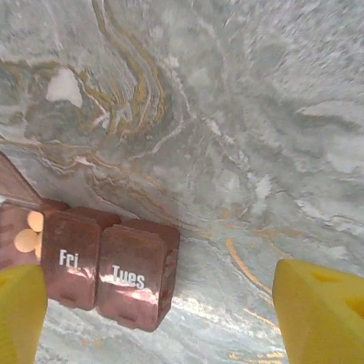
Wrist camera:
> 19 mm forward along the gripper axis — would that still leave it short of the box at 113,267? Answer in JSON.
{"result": true}
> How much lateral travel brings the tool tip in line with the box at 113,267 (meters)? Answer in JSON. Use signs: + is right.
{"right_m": -0.018}
